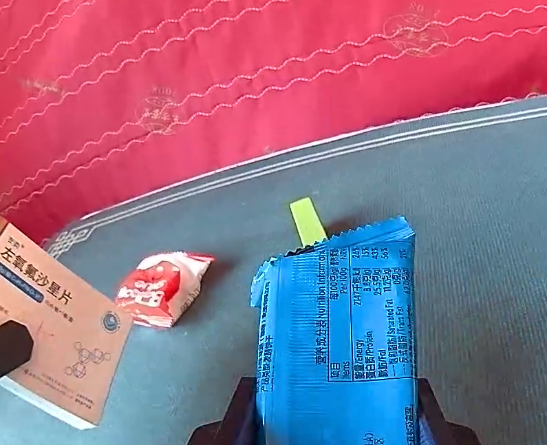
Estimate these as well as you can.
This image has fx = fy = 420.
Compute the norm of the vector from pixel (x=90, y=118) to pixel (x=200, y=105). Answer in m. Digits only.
0.156
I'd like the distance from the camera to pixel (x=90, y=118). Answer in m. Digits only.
0.517
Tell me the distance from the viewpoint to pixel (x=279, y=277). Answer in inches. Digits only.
4.6
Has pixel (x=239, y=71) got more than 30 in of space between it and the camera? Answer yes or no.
No
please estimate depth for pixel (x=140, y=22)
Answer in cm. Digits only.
46.3
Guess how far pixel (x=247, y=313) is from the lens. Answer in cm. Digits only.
25.7
